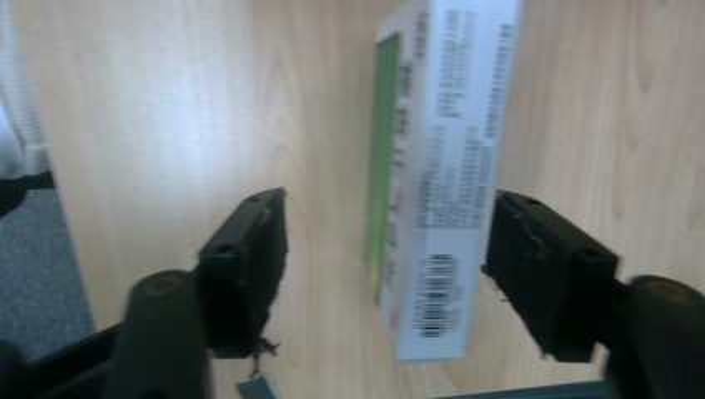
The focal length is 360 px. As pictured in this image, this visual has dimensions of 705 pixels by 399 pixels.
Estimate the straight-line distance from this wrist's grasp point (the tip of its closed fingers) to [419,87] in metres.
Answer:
0.047

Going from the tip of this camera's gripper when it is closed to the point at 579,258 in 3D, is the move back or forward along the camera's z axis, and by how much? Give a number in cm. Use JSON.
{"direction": "back", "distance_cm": 4.5}

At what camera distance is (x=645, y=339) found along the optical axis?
54 mm

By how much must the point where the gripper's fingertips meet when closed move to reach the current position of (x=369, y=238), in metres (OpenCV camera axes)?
(0.002, 0.017, 0.106)

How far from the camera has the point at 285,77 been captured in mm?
199

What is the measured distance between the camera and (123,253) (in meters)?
0.218

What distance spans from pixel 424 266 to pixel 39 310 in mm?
1095

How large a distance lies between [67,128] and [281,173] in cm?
11.6

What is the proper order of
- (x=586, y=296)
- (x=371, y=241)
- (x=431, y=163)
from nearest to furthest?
(x=586, y=296), (x=431, y=163), (x=371, y=241)

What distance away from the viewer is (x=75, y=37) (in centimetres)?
18.2

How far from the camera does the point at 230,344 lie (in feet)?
0.242

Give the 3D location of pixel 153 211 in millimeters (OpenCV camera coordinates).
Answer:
(-117, 8, 213)

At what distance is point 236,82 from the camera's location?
0.645 feet

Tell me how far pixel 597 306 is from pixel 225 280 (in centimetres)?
7.2

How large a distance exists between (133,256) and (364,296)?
5.83 inches

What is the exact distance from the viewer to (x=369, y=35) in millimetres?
197

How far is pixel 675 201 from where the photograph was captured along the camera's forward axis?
0.829 feet

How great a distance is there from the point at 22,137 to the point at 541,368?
406 millimetres

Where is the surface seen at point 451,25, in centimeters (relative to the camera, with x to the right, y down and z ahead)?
(3.1, -5.3, 11.1)

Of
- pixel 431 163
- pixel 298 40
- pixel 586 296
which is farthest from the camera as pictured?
pixel 298 40

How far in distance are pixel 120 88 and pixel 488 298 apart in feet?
0.871

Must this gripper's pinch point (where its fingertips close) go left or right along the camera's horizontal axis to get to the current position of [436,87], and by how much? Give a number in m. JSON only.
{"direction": "right", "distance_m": 0.018}

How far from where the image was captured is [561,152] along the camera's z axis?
9.09 inches

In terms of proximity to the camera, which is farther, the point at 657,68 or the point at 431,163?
the point at 657,68

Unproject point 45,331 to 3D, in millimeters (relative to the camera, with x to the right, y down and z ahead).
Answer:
(-754, 327, 884)

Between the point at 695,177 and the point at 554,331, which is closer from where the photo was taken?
the point at 554,331
